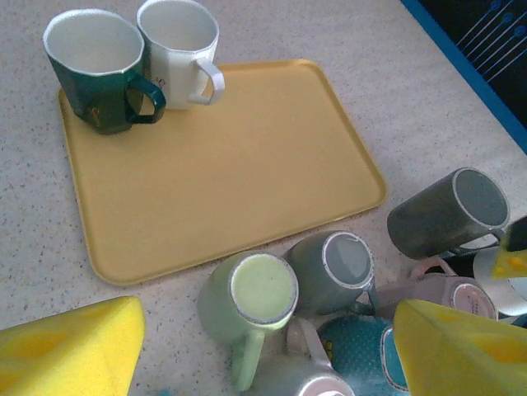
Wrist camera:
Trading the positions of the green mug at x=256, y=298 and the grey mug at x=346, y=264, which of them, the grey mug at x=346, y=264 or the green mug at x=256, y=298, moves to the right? the green mug
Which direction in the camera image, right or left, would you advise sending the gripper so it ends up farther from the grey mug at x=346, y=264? left
